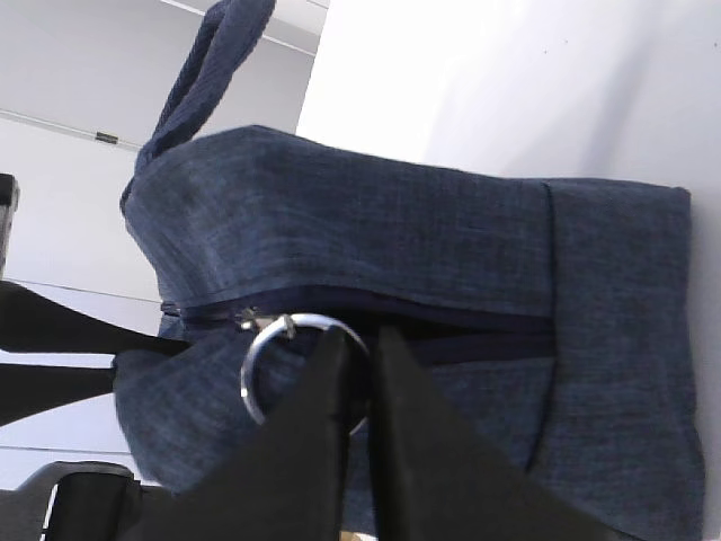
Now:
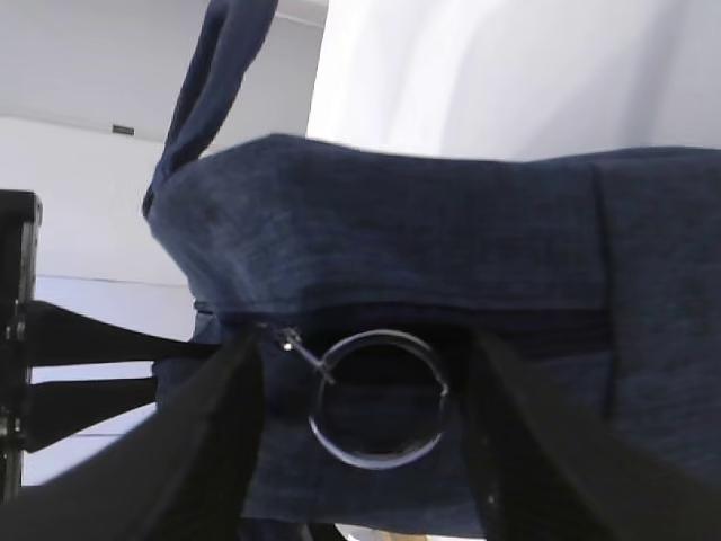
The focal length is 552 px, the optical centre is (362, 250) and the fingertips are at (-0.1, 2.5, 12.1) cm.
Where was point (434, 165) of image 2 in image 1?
[402, 168]
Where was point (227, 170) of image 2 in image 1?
[207, 154]
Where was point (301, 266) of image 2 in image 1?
[268, 246]
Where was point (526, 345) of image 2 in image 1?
[473, 344]
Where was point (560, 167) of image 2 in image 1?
[516, 182]
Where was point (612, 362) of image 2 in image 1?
[553, 368]
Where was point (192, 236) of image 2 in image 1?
[167, 221]
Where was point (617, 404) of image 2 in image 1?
[555, 408]
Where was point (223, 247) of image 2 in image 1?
[197, 231]
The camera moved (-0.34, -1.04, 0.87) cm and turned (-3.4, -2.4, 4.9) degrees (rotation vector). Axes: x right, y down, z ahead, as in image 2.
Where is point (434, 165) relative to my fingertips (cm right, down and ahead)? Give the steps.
Same point in image 1: (402, 168)
Lens distortion: small
Without the rotation = (402, 168) rotated by (3.4, 2.4, -4.9) degrees = (417, 130)
Parallax in y = 130 − 165 = -35 px
Pixels from centre = 130 − 250 = -120 px
Depth = (focal length × move down − pixels from centre × move ahead) ÷ parallax = (552 × (-1.04) − (-120) × 0.87) ÷ (-35) = (-574.08 − (-104.4)) ÷ (-35) = -469.68 ÷ (-35) = 13.4 cm
Right of the camera = (x − centre x) × depth ÷ focal length = (434 − 362) × 13.4 ÷ 552 = 1.7 cm
Down from the camera = (y − centre y) × depth ÷ focal length = (165 − 250) × 13.4 ÷ 552 = -2.1 cm
From the fingertips = (right, down, depth) − fingertips = (1.7, -2.1, 13.4) − (-0.1, 2.5, 12.1) = (1.8, -4.6, 1.3) cm
Between the fingers? no
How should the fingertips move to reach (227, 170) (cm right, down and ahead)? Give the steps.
Same point in image 1: (207, 154)
Lens distortion: small
Without the rotation = (207, 154) rotated by (3.4, 2.4, -4.9) degrees = (221, 134)
Parallax in y = 134 − 170 = -36 px
Pixels from centre = 134 − 250 = -116 px
Depth = (focal length × move down − pixels from centre × move ahead) ÷ parallax = (552 × (-1.04) − (-116) × 0.87) ÷ (-36) = (-574.08 − (-100.92)) ÷ (-36) = -473.16 ÷ (-36) = 13.1 cm
Right of the camera = (x − centre x) × depth ÷ focal length = (227 − 362) × 13.1 ÷ 552 = -3.2 cm
Down from the camera = (y − centre y) × depth ÷ focal length = (170 − 250) × 13.1 ÷ 552 = -1.9 cm
From the fingertips = (right, down, depth) − fingertips = (-3.2, -1.9, 13.1) − (-0.1, 2.5, 12.1) = (-3.1, -4.4, 1.0) cm
Between the fingers? no
